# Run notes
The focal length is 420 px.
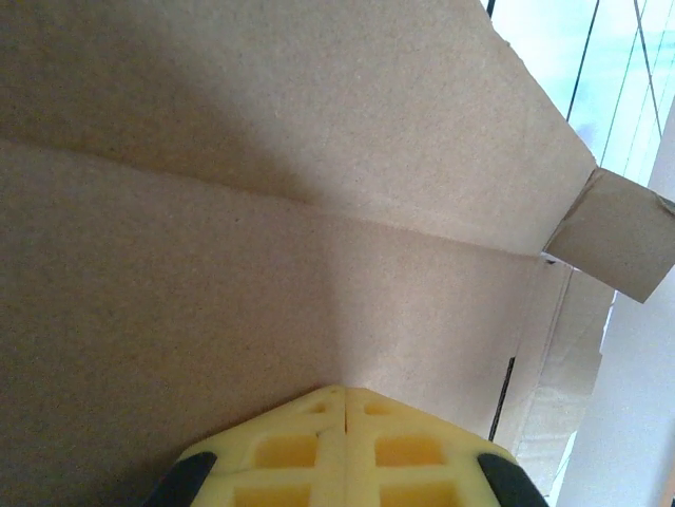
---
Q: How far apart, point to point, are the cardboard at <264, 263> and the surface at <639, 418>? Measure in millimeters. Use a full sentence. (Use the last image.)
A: The surface at <639, 418> lies at a distance from the cardboard at <264, 263> of about 637 millimeters.
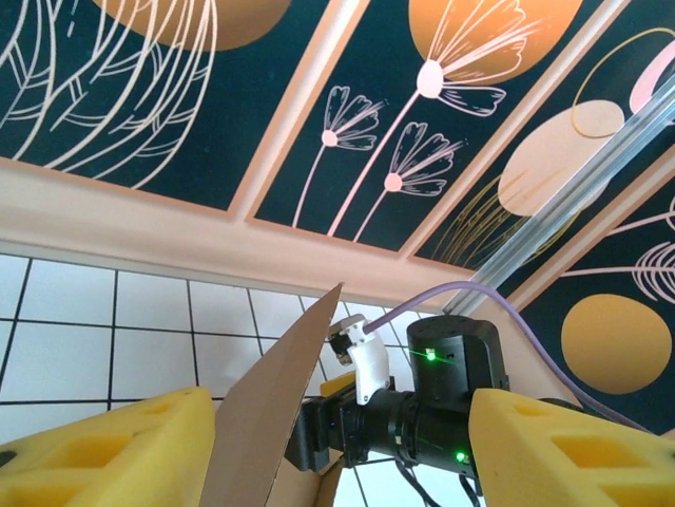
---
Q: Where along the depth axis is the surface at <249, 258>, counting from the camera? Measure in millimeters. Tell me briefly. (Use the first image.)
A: The scene depth at the surface at <249, 258> is 70 millimeters.
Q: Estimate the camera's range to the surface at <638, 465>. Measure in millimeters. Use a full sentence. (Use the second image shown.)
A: The surface at <638, 465> has a depth from the camera of 62 millimeters.
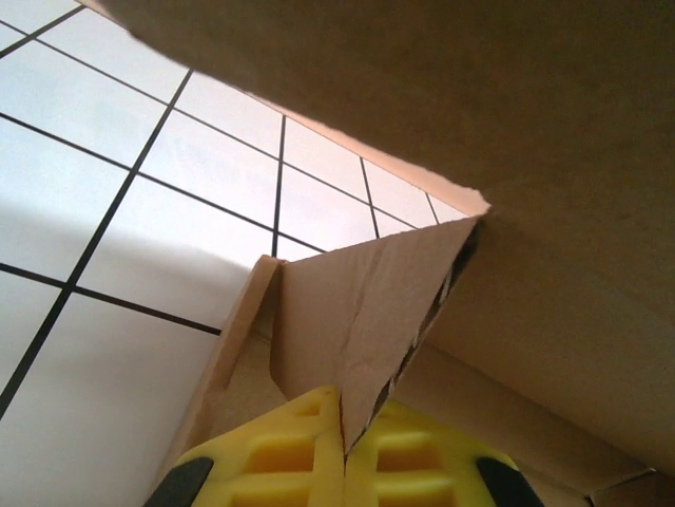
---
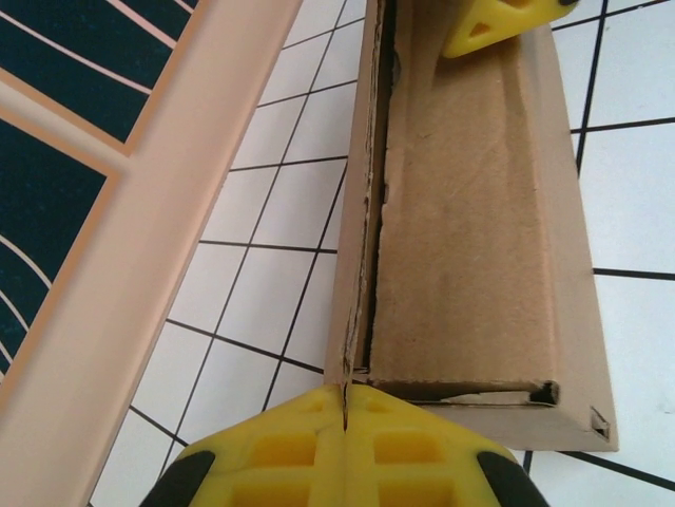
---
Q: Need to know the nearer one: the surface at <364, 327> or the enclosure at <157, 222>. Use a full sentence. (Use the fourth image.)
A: Between the surface at <364, 327> and the enclosure at <157, 222>, the one closer to the camera is the surface at <364, 327>.
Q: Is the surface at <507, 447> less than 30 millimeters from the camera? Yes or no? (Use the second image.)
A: No
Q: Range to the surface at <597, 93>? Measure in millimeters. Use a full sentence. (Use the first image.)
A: The distance from the camera to the surface at <597, 93> is 220 millimeters.
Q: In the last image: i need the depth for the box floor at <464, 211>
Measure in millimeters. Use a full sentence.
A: The scene depth at the box floor at <464, 211> is 120 millimeters.
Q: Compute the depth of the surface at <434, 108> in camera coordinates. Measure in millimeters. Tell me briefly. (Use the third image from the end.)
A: The depth of the surface at <434, 108> is 610 millimeters.
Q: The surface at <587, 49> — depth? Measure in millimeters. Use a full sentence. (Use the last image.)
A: The distance between the lens and the surface at <587, 49> is 298 millimeters.
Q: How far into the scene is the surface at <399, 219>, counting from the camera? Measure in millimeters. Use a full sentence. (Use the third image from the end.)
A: The distance between the lens and the surface at <399, 219> is 756 millimeters.
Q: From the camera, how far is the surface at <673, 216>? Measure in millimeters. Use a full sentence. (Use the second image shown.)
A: The range from the camera to the surface at <673, 216> is 712 millimeters.
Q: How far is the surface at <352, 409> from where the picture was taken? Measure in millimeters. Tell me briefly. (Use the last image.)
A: The depth of the surface at <352, 409> is 79 millimeters.
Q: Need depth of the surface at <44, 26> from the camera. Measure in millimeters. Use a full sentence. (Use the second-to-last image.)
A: Looking through the camera, the surface at <44, 26> is about 314 millimeters away.
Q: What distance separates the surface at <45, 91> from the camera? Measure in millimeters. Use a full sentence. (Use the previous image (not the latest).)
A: The surface at <45, 91> has a depth from the camera of 266 millimeters.
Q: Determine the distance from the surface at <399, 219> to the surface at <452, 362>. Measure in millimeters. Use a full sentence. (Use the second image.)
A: The real-world distance between the surface at <399, 219> and the surface at <452, 362> is approximately 464 millimeters.
